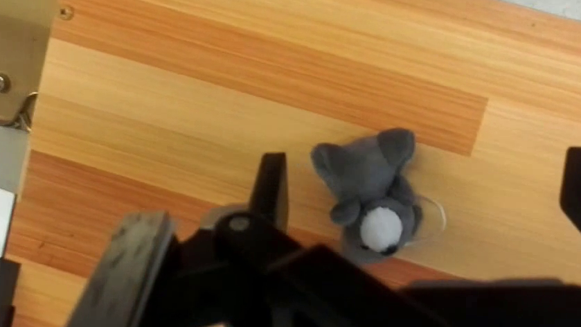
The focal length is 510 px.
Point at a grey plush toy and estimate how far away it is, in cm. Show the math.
Position in the image: (361, 172)
Opposite edges: (361, 138), (385, 258)
Span in the image = √((385 − 361)² + (258 − 138)²) = 122 px
Real span ≈ 5.8 cm
Distance from the camera = focal length × real span ÷ span in the image = 510 × 5.8 ÷ 122 = 24.2 cm
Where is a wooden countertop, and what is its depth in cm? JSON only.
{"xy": [247, 79], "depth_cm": 25.3}
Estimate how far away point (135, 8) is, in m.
0.257
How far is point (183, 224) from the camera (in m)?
0.263
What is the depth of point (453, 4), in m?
0.242
